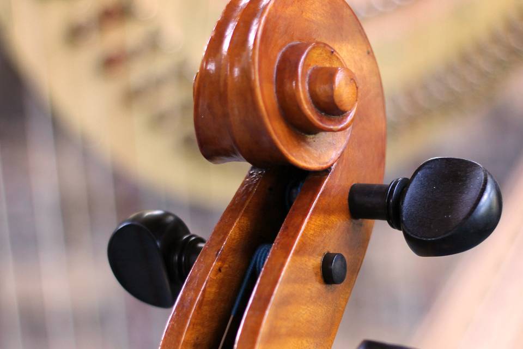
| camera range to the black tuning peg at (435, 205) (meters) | 0.190 |
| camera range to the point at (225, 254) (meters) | 0.203 |
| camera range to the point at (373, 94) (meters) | 0.224 |
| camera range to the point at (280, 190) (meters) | 0.214 |
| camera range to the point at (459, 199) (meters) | 0.187 |
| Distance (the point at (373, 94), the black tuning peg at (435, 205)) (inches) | 1.8 |
